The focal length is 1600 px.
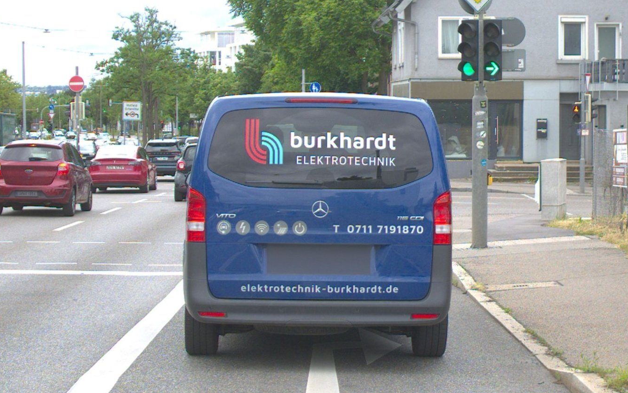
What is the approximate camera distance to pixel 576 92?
5811cm

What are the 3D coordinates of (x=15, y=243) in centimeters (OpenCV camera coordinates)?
(-440, 69, 2372)

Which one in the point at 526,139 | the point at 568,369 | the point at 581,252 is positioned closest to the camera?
the point at 568,369

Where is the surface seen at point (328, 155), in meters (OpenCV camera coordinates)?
(0.09, -0.26, 10.29)

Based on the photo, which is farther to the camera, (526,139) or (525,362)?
(526,139)

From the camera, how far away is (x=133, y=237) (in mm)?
25390

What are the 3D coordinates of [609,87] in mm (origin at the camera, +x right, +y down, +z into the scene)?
(10196, -3733, 55086)

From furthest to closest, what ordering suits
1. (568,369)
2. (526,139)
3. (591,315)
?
(526,139) > (591,315) > (568,369)

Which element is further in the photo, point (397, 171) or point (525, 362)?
point (525, 362)

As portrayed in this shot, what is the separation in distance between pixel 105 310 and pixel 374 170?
5494 millimetres

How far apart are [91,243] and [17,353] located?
12.5 metres

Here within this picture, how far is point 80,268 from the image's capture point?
1955 cm

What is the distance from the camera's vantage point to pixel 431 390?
1014 cm

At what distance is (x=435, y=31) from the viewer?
5777 cm

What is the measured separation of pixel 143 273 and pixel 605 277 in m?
5.49

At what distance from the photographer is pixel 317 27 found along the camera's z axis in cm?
7515

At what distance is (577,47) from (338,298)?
161ft

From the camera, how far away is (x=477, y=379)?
10.7m

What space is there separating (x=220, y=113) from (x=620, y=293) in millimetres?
6586

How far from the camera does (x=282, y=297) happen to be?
10.3m

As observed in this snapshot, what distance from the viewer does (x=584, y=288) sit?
16372 millimetres

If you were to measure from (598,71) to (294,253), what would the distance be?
1650 inches

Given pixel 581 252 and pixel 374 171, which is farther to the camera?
pixel 581 252
